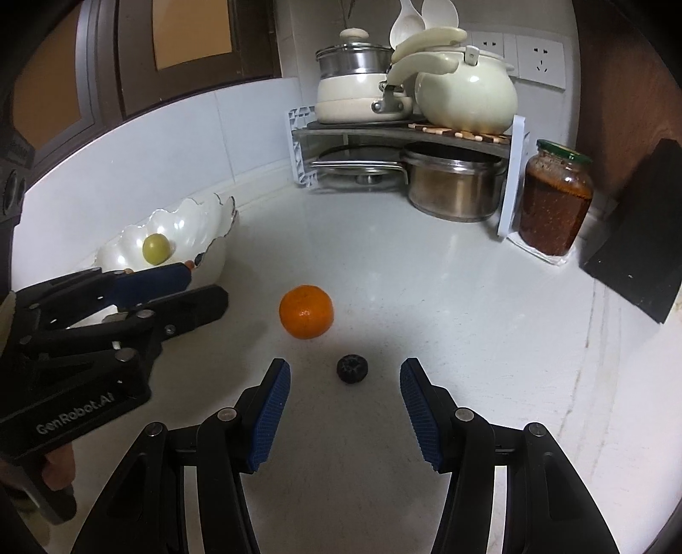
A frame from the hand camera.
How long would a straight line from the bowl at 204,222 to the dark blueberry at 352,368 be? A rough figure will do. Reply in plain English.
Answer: Around 312 mm, point to point.
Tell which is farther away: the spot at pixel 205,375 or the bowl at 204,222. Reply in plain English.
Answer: The more distant is the bowl at 204,222.
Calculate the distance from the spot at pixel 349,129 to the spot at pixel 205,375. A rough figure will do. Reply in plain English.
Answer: Approximately 368 mm.
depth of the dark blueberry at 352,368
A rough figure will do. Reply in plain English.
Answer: It's roughly 176 mm from the lens.
